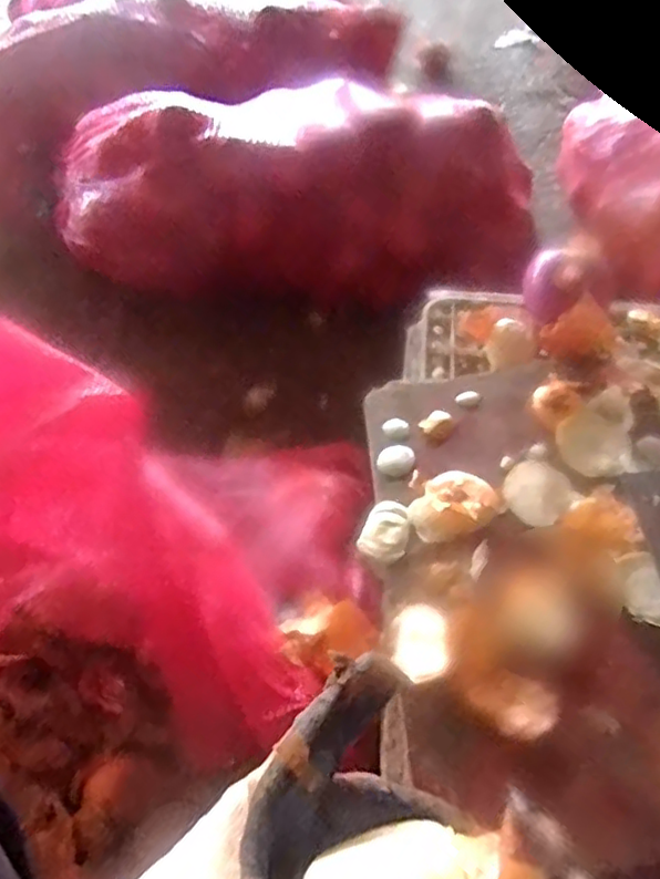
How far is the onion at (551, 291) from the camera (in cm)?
60.6
